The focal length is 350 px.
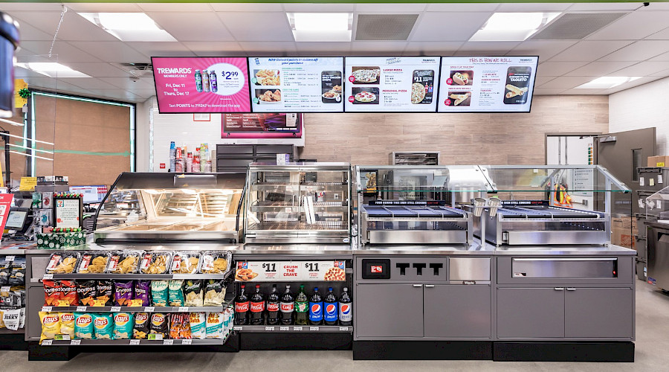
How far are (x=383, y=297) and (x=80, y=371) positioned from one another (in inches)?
97.4

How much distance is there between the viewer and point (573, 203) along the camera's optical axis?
22.4ft

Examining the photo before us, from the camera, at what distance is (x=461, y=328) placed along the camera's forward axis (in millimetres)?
2881

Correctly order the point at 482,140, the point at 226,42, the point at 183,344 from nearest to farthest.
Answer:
1. the point at 183,344
2. the point at 226,42
3. the point at 482,140

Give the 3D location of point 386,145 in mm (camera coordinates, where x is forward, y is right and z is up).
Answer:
(6059, 888, 696)

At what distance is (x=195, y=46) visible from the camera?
4.20 meters

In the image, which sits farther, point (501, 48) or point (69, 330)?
point (501, 48)

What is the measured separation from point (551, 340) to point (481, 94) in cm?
262

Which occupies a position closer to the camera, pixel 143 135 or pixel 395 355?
pixel 395 355

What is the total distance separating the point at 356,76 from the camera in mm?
4023

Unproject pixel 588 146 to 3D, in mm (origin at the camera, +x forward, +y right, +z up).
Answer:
(6547, 4716, 739)

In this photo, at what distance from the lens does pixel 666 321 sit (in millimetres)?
3752

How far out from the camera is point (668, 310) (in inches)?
159

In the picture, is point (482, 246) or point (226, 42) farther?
point (226, 42)

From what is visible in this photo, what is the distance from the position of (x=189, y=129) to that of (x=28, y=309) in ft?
11.8

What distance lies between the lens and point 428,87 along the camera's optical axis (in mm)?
4062

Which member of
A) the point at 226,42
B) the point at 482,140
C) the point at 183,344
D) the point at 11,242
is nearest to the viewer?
the point at 183,344

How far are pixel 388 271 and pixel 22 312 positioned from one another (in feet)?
10.3

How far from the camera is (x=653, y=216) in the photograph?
15.5 feet

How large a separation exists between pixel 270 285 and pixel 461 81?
3059 millimetres

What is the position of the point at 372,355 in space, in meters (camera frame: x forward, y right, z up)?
(2.91, 0.32, -1.40)

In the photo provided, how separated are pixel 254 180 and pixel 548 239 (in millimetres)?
2570

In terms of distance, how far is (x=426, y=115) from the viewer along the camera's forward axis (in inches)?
240
